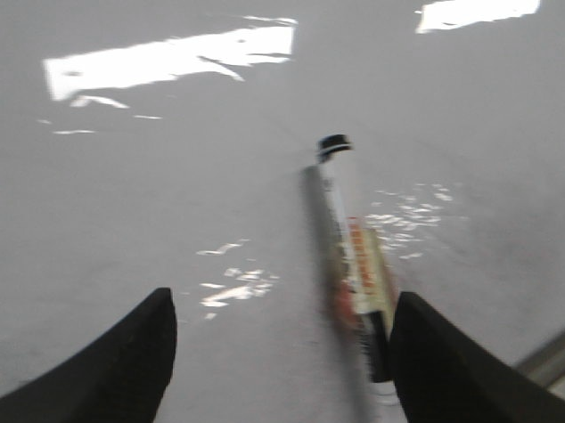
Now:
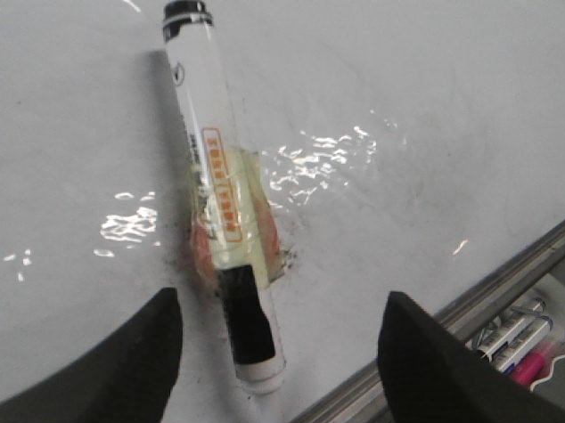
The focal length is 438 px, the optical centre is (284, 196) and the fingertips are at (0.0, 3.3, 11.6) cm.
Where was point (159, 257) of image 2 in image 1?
[314, 308]
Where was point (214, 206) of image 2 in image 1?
[354, 269]
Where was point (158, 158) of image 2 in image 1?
[312, 238]
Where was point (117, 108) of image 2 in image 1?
[287, 208]
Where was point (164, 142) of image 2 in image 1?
[315, 227]
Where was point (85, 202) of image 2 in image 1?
[268, 272]
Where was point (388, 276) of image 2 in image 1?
[486, 322]
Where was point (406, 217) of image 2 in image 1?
[498, 273]
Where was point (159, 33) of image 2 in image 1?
[312, 156]
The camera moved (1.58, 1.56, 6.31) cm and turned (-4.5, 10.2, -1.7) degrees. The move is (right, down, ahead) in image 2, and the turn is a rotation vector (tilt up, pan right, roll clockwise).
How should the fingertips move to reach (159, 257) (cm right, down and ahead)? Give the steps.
In image 1: (314, 308)
Lens distortion: small
Without the rotation = (314, 308) rotated by (4.5, -10.2, 1.7) degrees = (233, 272)
Disparity in x = 233 - 159 = 74 px
Pixels from centre = 233 - 284 = -51 px
Depth = (focal length · move right - pixels from centre · move ahead) / disparity = (438 · 1.58 - (-51) · 6.31) / 74 = (692.04 - (-321.81)) / 74 = 1013.85 / 74 = 13.7 cm
Right of the camera = (x - centre x) · depth / focal length = (159 - 284) · 13.7 / 438 = -3.9 cm
Down from the camera = (y - centre y) · depth / focal length = (257 - 196) · 13.7 / 438 = 1.9 cm
From the fingertips = (right, down, depth) - fingertips = (-3.9, 1.9, 13.7) - (0.0, 3.3, 11.6) = (-3.9, -1.4, 2.1) cm
Between the fingers? no
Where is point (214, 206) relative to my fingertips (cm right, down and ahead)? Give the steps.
In image 1: (354, 269)
Lens distortion: small
Without the rotation = (354, 269) rotated by (4.5, -10.2, 1.7) degrees = (273, 234)
Disparity in x = 273 - 214 = 59 px
Pixels from centre = 273 - 284 = -11 px
Depth = (focal length · move right - pixels from centre · move ahead) / disparity = (438 · 1.58 - (-11) · 6.31) / 59 = (692.04 - (-69.41)) / 59 = 761.45 / 59 = 12.9 cm
Right of the camera = (x - centre x) · depth / focal length = (214 - 284) · 12.9 / 438 = -2.1 cm
Down from the camera = (y - centre y) · depth / focal length = (206 - 196) · 12.9 / 438 = 0.3 cm
From the fingertips = (right, down, depth) - fingertips = (-2.1, 0.3, 12.9) - (0.0, 3.3, 11.6) = (-2.1, -3.0, 1.3) cm
Between the fingers? no
